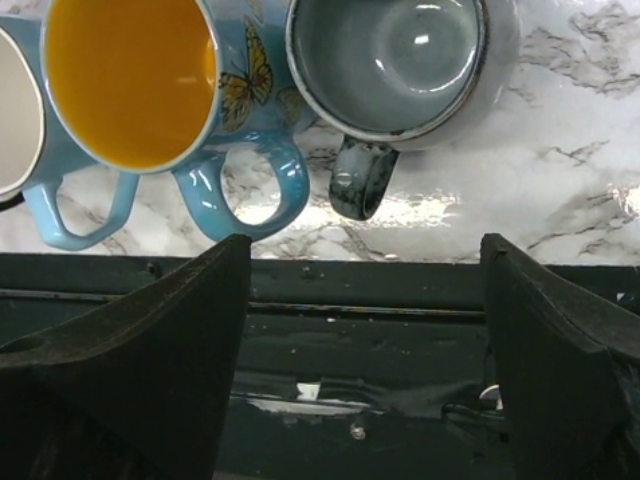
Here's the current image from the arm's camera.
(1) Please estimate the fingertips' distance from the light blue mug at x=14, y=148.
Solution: 201 mm.
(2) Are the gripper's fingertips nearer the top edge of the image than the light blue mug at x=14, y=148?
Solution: No.
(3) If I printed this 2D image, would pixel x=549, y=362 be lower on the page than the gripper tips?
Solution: Yes.
